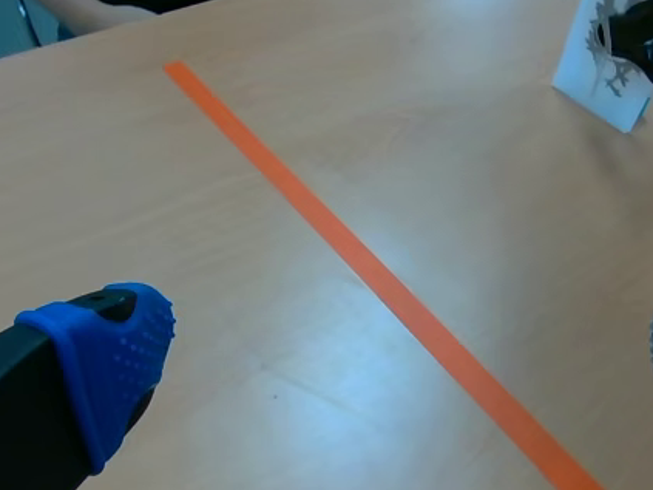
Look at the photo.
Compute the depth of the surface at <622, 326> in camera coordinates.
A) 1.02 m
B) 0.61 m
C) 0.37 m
C
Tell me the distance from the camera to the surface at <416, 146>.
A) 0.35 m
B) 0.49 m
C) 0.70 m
B
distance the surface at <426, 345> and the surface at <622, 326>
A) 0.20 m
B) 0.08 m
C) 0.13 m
C
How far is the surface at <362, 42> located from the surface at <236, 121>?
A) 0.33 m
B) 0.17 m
B
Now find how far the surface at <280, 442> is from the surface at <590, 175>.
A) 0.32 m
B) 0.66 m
A
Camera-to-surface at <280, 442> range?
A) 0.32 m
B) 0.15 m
A
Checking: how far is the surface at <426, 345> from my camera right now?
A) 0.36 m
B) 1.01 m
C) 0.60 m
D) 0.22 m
A
